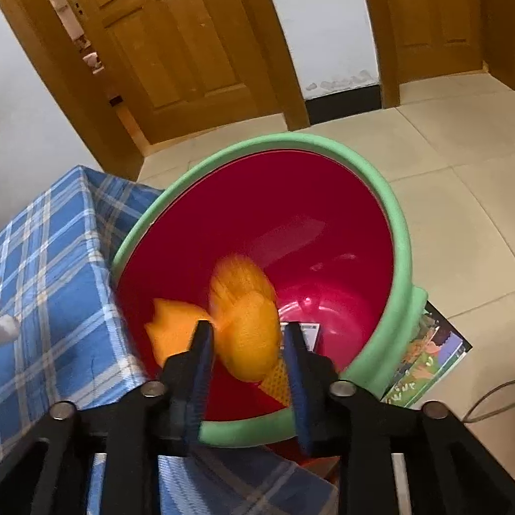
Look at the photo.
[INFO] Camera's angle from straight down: 42°
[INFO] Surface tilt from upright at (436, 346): 85°
